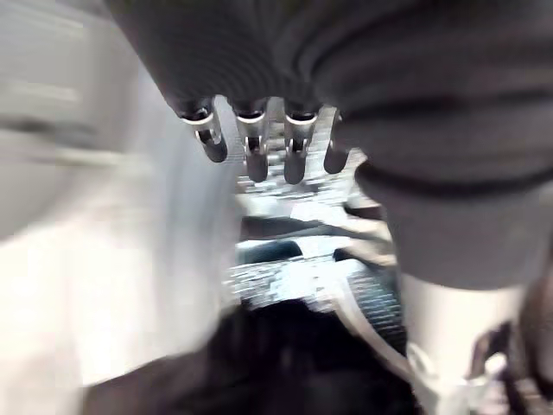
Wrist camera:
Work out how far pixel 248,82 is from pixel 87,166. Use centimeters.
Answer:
12.5
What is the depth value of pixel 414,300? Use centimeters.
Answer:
7.8
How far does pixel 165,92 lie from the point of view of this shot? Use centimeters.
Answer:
8.6
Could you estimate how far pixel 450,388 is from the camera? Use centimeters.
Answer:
8.4
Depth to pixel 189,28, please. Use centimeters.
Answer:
6.1
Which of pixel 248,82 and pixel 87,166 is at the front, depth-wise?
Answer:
pixel 248,82
